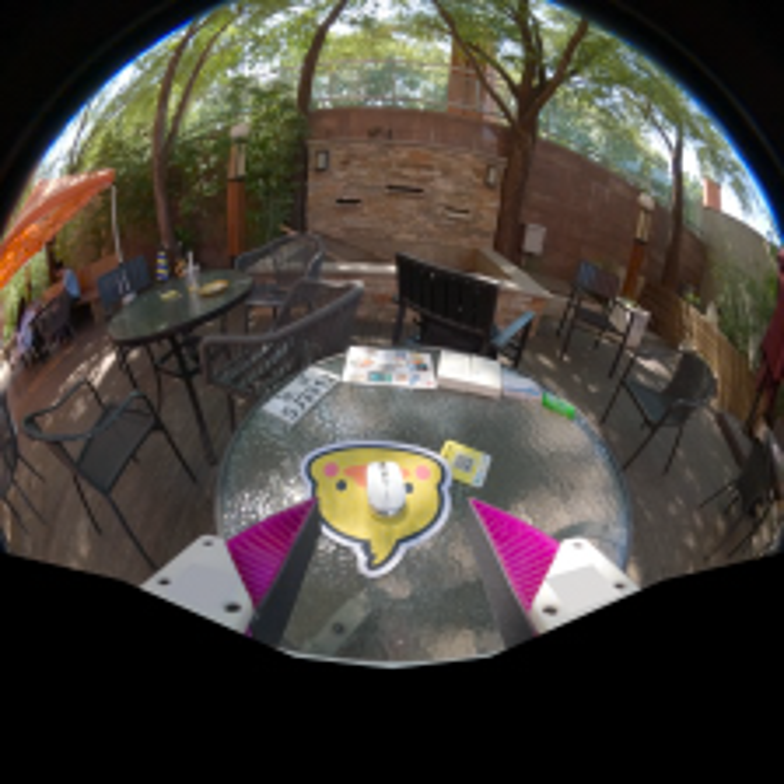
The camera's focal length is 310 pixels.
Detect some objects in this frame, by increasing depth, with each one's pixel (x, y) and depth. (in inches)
white computer mouse: [386, 495]; 16.6 in
yellow cartoon mouse pad: [334, 474]; 18.6 in
round glass patio table: [558, 474]; 19.9 in
yellow card: [467, 463]; 20.4 in
green packet: [554, 404]; 25.6 in
open book: [460, 372]; 27.3 in
round glass patio table: [169, 309]; 38.7 in
black metal chair: [453, 309]; 46.5 in
black metal chair: [288, 260]; 86.8 in
black metal chair: [589, 306]; 126.8 in

